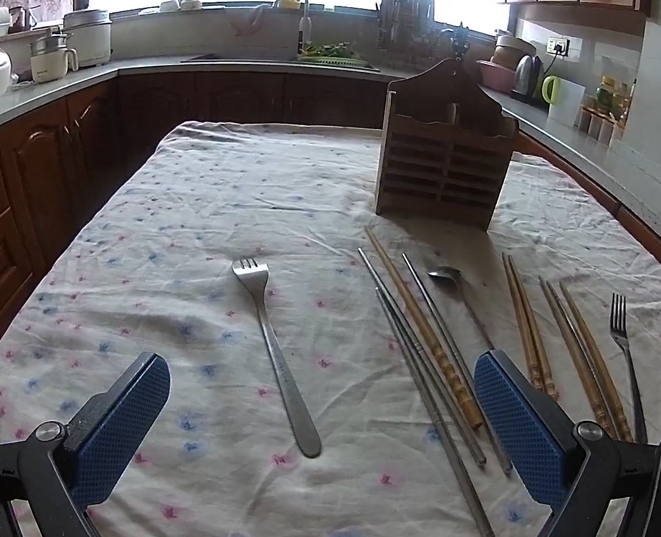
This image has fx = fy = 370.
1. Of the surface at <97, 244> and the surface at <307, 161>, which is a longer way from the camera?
the surface at <307, 161>
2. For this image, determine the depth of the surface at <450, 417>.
approx. 21.2 cm
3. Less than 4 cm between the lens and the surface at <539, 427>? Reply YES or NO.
NO
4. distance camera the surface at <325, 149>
approx. 58.1 cm
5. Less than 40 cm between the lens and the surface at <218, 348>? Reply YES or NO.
YES
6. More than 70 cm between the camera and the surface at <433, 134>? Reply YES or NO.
NO
